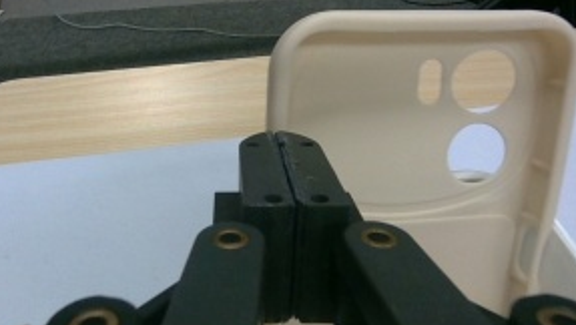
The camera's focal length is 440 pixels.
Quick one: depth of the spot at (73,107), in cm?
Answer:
29.1 cm, roughly.
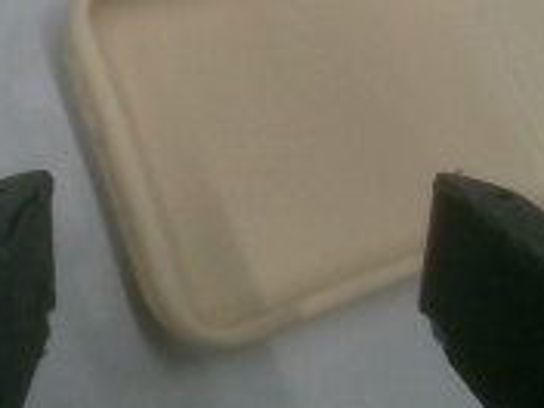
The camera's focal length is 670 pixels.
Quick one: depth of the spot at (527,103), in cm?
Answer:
19.1 cm, roughly.
